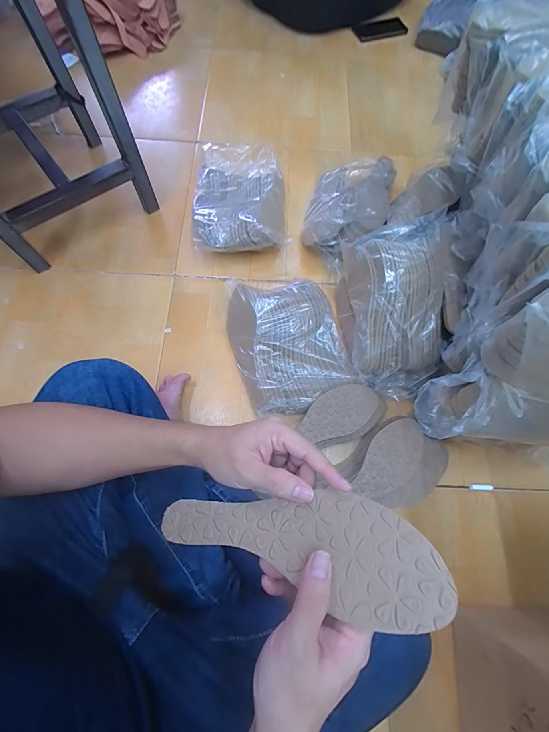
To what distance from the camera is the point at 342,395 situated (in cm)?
56.2

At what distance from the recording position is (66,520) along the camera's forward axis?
1.146ft

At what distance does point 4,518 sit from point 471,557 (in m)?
0.649

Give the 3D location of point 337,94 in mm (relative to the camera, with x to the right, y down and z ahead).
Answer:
(177, -763, 901)

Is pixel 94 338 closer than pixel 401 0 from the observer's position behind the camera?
Yes

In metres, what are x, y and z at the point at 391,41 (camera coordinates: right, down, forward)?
(0.362, -1.001, 0.987)

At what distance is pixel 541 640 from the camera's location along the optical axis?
1.256 feet

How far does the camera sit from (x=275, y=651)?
0.205 meters

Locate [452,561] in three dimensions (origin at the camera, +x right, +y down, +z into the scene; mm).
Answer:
(288, 317, 518)

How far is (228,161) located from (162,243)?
0.247 metres

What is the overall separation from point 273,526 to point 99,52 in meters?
0.661

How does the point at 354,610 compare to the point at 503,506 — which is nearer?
the point at 354,610

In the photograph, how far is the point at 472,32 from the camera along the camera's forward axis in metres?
0.440

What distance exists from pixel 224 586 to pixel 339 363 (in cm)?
38.2

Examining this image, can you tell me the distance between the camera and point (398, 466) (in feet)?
1.684

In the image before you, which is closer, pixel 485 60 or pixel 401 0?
pixel 485 60

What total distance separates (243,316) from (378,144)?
66.2 cm

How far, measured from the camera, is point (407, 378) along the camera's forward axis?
1.796 ft

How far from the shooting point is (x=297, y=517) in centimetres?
25.4

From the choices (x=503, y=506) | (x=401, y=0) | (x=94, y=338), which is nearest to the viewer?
(x=503, y=506)

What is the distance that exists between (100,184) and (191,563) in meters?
0.662

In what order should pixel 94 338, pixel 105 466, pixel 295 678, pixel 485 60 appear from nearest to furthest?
pixel 295 678 → pixel 105 466 → pixel 485 60 → pixel 94 338

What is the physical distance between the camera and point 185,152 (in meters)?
0.790
